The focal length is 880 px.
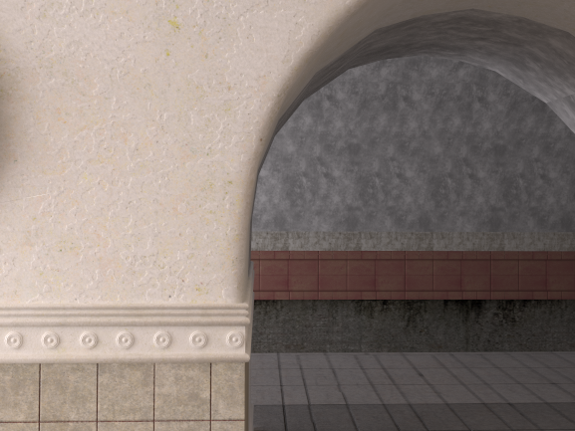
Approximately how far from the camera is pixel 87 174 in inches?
153

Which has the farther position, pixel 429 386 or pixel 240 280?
pixel 429 386

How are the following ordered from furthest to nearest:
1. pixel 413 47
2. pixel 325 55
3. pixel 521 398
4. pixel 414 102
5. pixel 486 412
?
pixel 414 102 > pixel 521 398 > pixel 486 412 > pixel 413 47 > pixel 325 55

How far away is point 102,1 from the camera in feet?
11.9

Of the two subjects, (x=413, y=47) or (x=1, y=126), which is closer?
(x=1, y=126)

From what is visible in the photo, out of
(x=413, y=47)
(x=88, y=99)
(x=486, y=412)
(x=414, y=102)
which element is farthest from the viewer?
(x=414, y=102)

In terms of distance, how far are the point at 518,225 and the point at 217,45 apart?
30.4 feet

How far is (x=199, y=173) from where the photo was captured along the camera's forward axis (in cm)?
389

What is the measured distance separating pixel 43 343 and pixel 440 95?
8419mm

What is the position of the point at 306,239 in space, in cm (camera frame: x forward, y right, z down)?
(1216, 26, 33)

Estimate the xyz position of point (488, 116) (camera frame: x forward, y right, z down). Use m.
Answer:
(11.71, 2.69, -1.32)

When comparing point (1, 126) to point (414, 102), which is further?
point (414, 102)

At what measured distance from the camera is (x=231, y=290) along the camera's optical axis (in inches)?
156

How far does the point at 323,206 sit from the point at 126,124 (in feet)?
27.5

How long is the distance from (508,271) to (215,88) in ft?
30.3

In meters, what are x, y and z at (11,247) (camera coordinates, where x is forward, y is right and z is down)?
(3.93, -1.21, 0.14)

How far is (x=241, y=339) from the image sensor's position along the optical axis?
13.0ft

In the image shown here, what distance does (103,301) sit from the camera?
3.97 m

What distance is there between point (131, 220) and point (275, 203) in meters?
8.20

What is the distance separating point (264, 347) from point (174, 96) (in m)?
8.82

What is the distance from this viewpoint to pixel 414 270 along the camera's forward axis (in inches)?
481

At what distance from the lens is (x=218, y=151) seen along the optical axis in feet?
12.7

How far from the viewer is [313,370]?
8.75 meters
